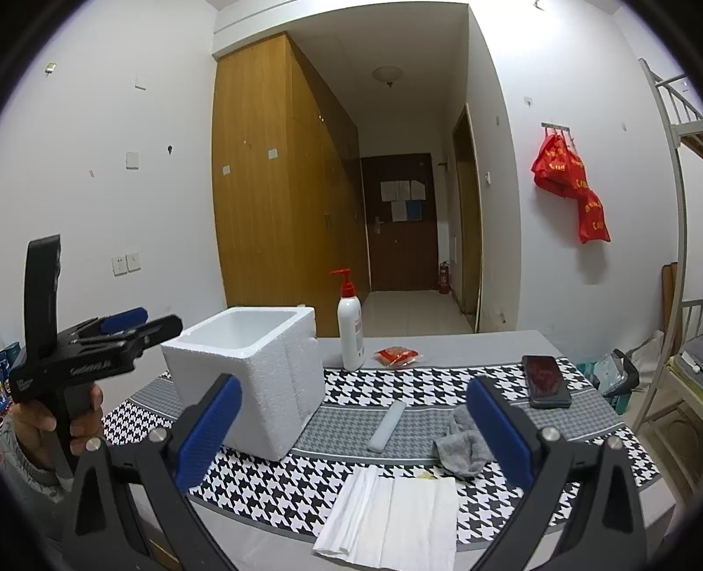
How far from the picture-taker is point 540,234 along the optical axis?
114.4cm

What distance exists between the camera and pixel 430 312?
307.0 cm

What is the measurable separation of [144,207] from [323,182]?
1.414m

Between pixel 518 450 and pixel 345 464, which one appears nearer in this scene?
pixel 518 450

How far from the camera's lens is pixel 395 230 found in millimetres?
3882

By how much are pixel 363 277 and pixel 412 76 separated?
2568 mm

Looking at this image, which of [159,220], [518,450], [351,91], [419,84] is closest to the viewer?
[518,450]

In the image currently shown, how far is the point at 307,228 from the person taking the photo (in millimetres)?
1786

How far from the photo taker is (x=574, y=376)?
362mm

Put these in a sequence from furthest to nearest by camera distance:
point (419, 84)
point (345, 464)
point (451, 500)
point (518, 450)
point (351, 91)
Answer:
point (351, 91) > point (419, 84) > point (345, 464) > point (451, 500) > point (518, 450)

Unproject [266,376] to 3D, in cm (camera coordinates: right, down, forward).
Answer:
(-9.5, 10.0, 27.9)

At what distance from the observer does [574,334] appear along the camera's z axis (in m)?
1.186

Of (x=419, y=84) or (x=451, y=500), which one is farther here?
(x=419, y=84)

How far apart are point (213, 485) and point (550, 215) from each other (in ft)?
5.316

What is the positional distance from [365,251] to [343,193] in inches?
48.87

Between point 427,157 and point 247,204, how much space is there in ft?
9.652

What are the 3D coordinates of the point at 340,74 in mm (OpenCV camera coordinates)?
(-110, -2056, 2054)

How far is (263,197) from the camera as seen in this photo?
1543 mm

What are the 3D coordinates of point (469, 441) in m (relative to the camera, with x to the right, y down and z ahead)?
(0.138, 0.180, 0.255)

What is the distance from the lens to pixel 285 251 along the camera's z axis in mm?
1592

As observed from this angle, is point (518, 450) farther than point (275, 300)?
No

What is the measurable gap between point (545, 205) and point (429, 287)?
288.4 cm

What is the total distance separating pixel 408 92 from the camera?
247.8 centimetres
